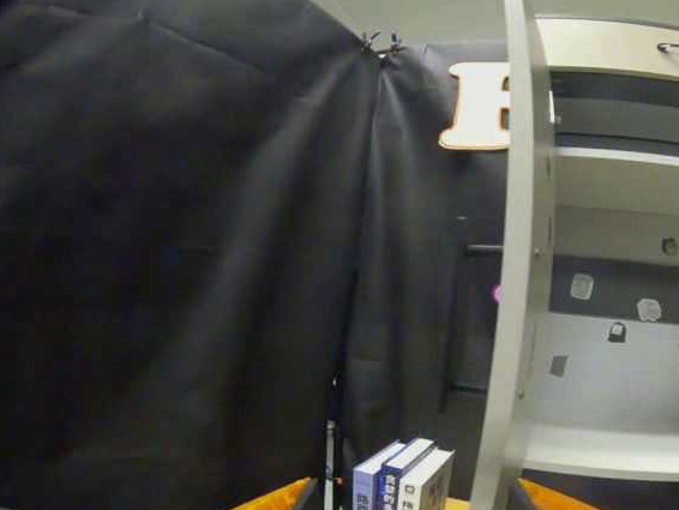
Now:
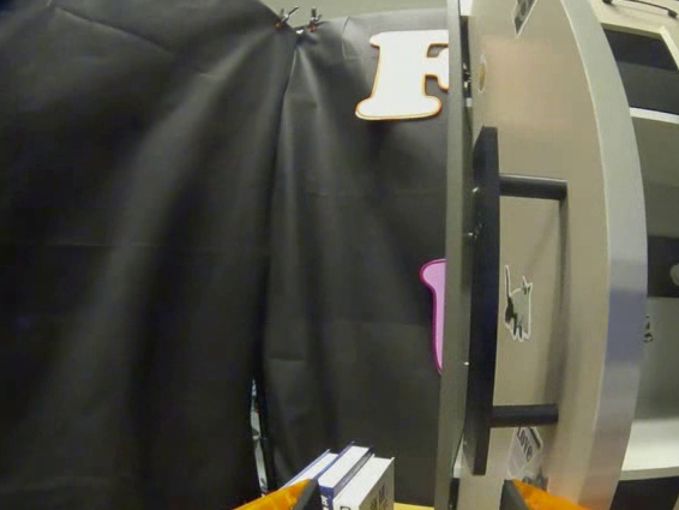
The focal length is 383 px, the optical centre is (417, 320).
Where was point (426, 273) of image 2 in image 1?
[496, 291]
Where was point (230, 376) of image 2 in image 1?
[315, 372]
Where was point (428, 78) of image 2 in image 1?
[503, 111]
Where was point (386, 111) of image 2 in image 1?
[465, 141]
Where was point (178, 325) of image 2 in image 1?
[276, 323]
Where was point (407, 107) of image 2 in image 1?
[483, 139]
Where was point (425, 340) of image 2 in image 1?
[488, 348]
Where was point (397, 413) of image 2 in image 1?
[460, 412]
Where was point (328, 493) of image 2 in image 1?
[396, 474]
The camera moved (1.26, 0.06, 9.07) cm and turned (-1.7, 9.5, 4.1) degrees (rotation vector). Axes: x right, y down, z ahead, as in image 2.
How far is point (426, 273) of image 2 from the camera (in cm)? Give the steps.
In image 1: (496, 291)
Lens distortion: small
Corrected for the turn = (496, 291) rotated by (1.7, -9.5, -4.1) degrees = (429, 277)
Shift in y = 277 - 273 = 4 px, too small to triangulate
Depth by eye ~ 69.7 cm
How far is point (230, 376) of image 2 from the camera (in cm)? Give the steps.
In image 1: (315, 372)
Lens distortion: too large to triangulate
Depth by eye ~ 60.0 cm
